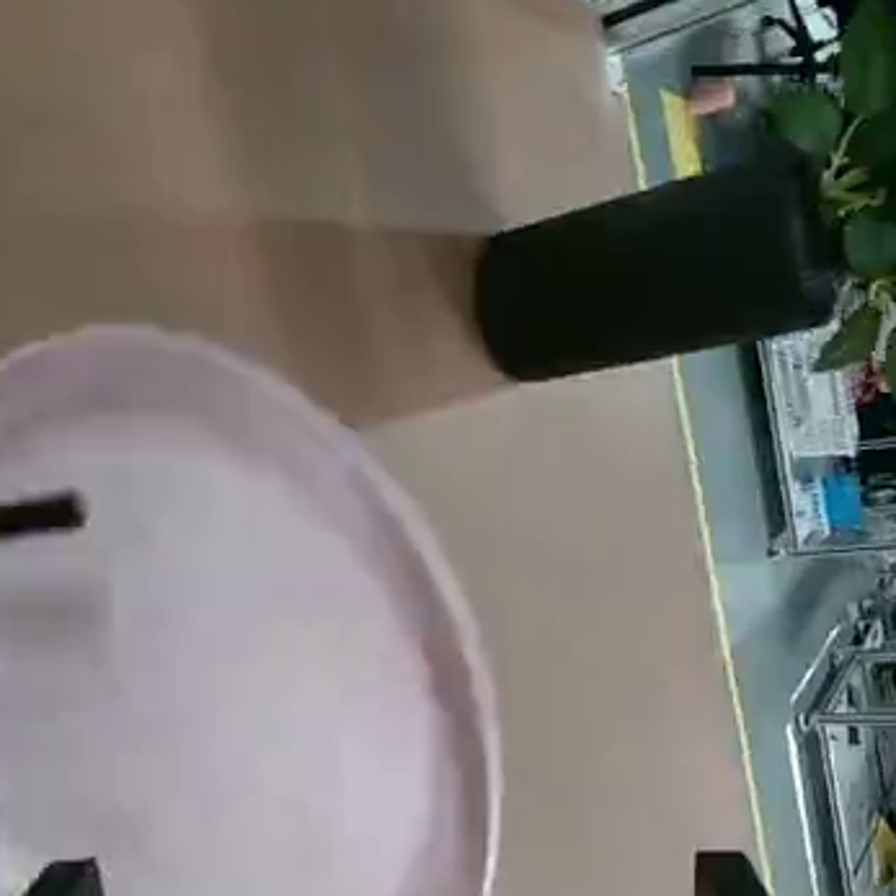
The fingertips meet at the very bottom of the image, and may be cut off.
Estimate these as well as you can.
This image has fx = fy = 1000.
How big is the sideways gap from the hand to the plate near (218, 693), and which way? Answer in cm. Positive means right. -5.2
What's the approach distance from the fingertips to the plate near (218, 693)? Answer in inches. 3.5
